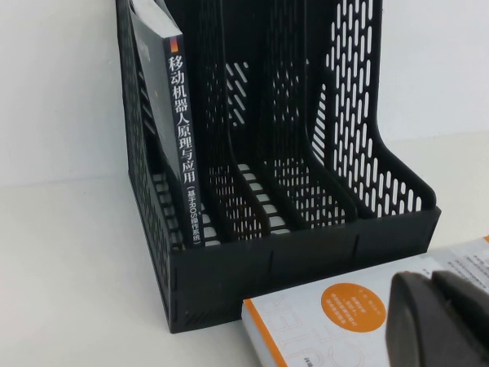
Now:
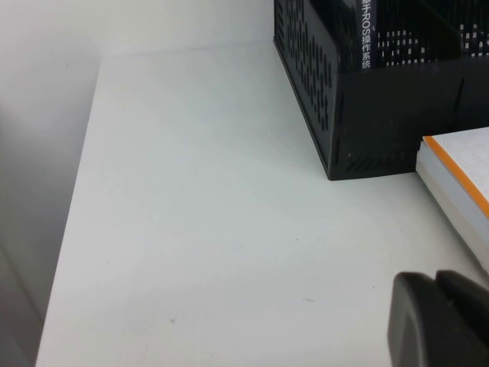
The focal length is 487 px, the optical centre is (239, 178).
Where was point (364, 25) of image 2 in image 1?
[191, 211]
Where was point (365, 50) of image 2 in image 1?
[194, 228]
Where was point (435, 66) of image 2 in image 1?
[249, 244]
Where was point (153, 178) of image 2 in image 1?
[0, 343]
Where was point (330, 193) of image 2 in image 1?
[170, 348]
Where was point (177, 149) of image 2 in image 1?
[26, 306]
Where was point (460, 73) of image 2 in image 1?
[269, 248]
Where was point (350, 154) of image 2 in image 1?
[186, 312]
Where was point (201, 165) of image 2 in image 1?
[50, 324]
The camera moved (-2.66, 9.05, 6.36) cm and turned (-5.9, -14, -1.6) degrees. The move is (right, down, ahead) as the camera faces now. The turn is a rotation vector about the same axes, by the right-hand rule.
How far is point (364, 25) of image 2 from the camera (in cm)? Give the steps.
In image 1: (191, 211)
Lens distortion: small
With the camera's turn undone = (191, 211) rotated by (5.9, 14, 1.6) degrees = (311, 161)
Disparity in y = 161 − 25 = 136 px
Pixels from centre = 161 − 178 = -17 px
Depth = (focal length × move down − pixels from centre × move ahead) / disparity = (487 × 9.05 − (-17) × 6.36) / 136 = (4407.35 − (-108.12)) / 136 = 4515.47 / 136 = 33.2 cm
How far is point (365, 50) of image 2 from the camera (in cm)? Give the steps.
In image 1: (194, 228)
Lens distortion: small
With the camera's turn undone = (194, 228) rotated by (5.9, 14, 1.6) degrees = (313, 178)
Disparity in y = 178 − 50 = 128 px
Pixels from centre = 178 − 178 = 0 px
Depth = (focal length × move down − pixels from centre × move ahead) / disparity = (487 × 9.05 − 0 × 6.36) / 128 = (4407.35 − 0) / 128 = 4407.35 / 128 = 34.4 cm
